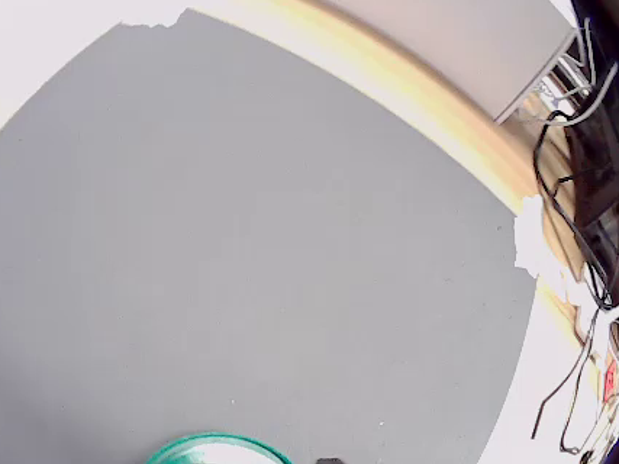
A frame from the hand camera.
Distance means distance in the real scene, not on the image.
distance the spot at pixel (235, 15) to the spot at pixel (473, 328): 0.29m
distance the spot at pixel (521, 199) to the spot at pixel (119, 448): 0.34m
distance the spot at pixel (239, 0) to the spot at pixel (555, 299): 0.38m
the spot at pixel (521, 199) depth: 0.30m
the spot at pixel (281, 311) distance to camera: 0.20m
